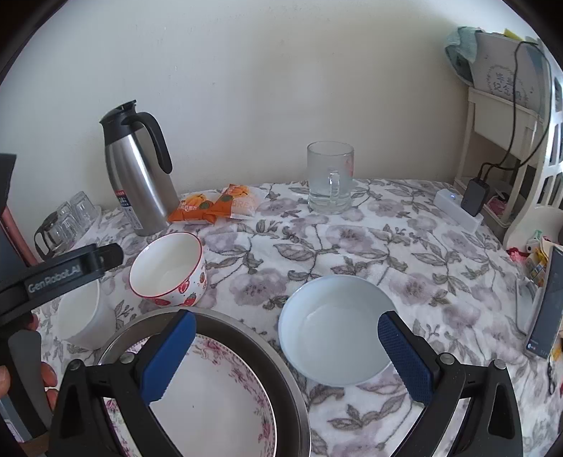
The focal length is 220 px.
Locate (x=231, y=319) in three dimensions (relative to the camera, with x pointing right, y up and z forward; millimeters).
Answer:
(-46, -83, 184)

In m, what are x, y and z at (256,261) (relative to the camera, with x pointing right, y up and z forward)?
(-0.036, -0.048, 0.317)

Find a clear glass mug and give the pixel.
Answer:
(329, 177)

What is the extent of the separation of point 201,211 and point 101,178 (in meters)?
0.454

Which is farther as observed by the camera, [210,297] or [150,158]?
[150,158]

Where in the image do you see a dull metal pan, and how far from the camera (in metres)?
[281, 366], 0.146 metres

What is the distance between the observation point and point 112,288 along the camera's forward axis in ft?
0.967

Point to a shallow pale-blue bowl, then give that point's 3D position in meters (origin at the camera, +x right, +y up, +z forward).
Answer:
(338, 327), at (0.058, -0.100, 0.201)

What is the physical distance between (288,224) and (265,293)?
0.438 ft

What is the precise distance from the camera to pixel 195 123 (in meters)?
0.444

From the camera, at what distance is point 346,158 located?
0.325 m

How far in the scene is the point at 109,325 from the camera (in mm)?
221

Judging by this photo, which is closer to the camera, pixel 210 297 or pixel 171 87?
pixel 210 297

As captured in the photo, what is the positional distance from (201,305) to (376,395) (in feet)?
0.779

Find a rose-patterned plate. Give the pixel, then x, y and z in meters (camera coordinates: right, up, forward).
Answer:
(217, 395), at (-0.060, -0.151, 0.152)

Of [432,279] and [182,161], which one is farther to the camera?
[182,161]

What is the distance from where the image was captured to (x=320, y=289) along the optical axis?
0.217 metres

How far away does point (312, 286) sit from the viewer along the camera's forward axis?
0.215m

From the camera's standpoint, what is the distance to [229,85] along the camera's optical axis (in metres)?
0.394

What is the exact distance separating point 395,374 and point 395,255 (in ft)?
0.572

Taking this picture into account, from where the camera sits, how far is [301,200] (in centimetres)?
43.0
